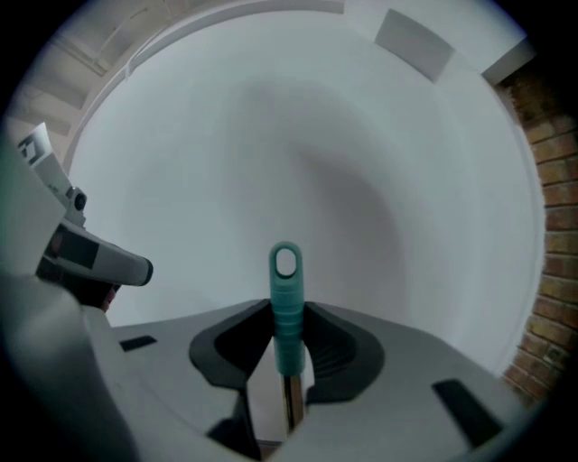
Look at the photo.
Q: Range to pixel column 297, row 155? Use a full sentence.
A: Pixel column 297, row 155 is at a depth of 18.5 centimeters.
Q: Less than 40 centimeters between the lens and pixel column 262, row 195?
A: Yes
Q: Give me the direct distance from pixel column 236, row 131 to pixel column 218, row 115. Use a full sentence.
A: Between pixel column 236, row 131 and pixel column 218, row 115, the distance is 6.2 centimeters.
